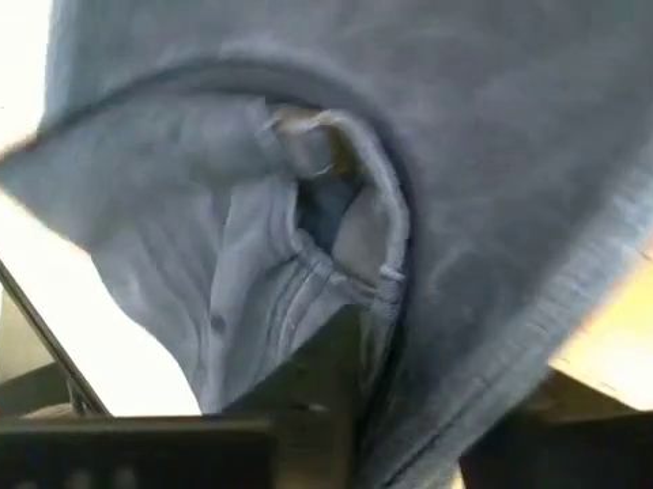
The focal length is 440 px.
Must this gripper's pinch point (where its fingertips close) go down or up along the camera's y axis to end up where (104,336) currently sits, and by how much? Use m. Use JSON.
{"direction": "down", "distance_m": 0.035}

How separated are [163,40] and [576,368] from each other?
16.1cm

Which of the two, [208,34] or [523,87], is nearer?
[523,87]

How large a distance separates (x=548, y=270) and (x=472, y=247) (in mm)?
18

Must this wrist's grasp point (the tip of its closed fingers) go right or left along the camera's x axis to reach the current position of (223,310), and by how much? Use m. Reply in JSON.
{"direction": "left", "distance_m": 0.052}

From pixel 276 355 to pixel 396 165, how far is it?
2.64 inches

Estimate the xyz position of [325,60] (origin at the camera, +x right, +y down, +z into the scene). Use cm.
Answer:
(0.0, -4.9, 11.8)

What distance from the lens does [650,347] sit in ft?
0.34

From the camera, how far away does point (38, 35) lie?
240mm

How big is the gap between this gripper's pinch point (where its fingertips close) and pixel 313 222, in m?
0.04

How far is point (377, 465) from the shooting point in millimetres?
75

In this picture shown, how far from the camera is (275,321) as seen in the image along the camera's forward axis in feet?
0.44

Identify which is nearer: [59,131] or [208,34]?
[208,34]

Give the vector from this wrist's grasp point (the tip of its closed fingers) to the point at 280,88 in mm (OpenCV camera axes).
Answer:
(-32, -63, 19)

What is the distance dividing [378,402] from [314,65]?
0.287ft

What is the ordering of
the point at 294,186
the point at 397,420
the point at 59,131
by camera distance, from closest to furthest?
the point at 397,420 → the point at 294,186 → the point at 59,131

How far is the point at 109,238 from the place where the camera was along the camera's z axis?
175mm

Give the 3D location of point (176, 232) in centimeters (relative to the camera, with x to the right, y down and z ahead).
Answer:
(-5.1, -0.4, 15.7)

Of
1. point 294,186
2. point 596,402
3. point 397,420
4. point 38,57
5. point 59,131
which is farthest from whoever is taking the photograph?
point 38,57

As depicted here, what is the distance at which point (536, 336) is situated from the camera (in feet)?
0.25

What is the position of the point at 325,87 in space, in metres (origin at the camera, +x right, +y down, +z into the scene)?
(0.000, -0.042, 0.119)

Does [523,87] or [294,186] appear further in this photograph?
[294,186]

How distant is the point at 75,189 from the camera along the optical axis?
17.7 cm

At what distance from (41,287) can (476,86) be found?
31.8cm

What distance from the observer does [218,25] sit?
0.14 m

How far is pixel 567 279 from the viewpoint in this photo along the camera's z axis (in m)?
0.08

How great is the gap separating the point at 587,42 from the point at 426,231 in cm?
5.1
